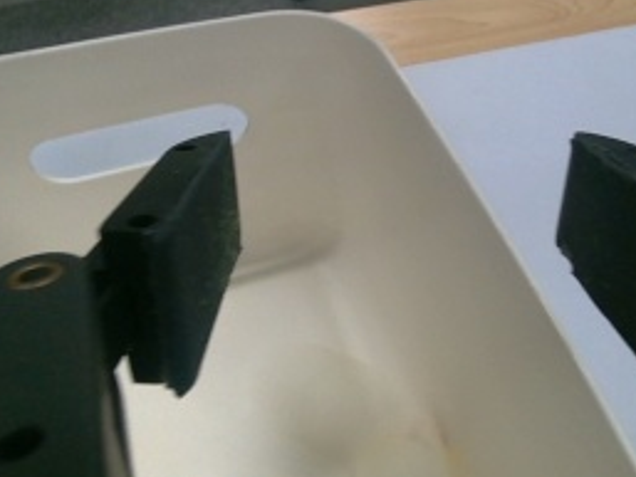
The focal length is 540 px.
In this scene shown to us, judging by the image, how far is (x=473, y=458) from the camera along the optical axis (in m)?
0.21

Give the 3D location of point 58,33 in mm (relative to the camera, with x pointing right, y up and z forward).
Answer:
(-684, 545, 1462)

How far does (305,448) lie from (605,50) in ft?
1.21

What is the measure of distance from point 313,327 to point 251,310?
1.34 inches

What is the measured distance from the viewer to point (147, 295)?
0.267 feet

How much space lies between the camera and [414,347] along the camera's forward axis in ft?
0.79

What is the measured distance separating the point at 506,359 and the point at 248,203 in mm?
149

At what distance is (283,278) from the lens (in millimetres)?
298

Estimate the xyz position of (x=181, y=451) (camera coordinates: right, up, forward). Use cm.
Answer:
(-6.1, -9.7, 25.5)

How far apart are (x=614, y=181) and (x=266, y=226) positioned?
0.21 meters

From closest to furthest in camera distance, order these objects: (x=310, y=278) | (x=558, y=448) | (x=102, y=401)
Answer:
(x=102, y=401), (x=558, y=448), (x=310, y=278)

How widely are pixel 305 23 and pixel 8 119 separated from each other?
0.362 feet

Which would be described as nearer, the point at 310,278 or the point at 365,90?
the point at 365,90

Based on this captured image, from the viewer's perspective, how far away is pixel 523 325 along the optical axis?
0.465 feet

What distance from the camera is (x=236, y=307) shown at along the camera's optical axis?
0.29m

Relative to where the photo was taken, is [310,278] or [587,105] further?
[587,105]

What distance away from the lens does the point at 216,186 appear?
0.328ft

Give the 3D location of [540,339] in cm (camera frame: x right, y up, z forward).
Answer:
(5.7, -2.6, 13.4)

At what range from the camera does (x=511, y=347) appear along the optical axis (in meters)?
0.15

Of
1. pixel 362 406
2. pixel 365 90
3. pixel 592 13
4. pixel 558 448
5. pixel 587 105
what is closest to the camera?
pixel 558 448

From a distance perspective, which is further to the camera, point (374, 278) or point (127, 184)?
point (374, 278)

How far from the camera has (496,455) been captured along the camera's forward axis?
0.18 meters

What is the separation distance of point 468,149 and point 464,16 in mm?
178
